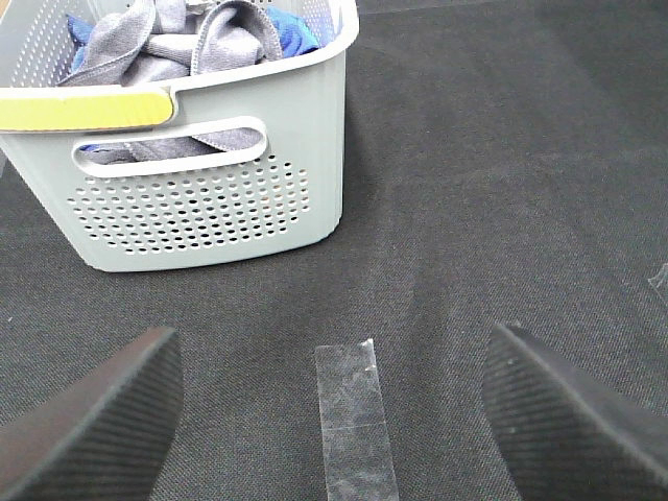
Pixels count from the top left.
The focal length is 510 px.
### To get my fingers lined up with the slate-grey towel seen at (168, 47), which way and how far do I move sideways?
13.7 cm left

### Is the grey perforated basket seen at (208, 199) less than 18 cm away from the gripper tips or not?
No

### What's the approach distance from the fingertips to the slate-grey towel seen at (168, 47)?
37.8 cm

